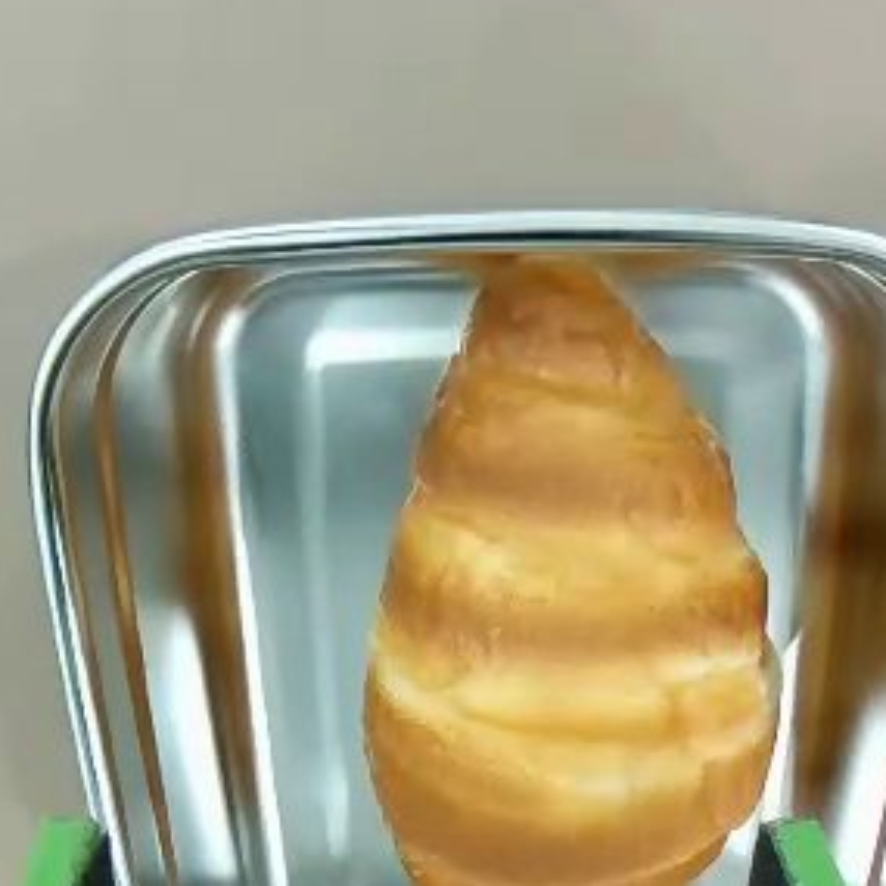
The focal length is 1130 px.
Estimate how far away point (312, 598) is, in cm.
20.4
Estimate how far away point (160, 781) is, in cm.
17.9
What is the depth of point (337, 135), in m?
0.178
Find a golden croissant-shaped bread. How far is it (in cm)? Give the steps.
Position in the image: (573, 679)
Opposite edges: (371, 649), (769, 649)
Size in pixels = 769 − 371 = 398 px
Actual size ≈ 6.1 cm
Depth = focal length × actual size ÷ size in pixels = 1130 × 6.1 ÷ 398 = 17.3 cm
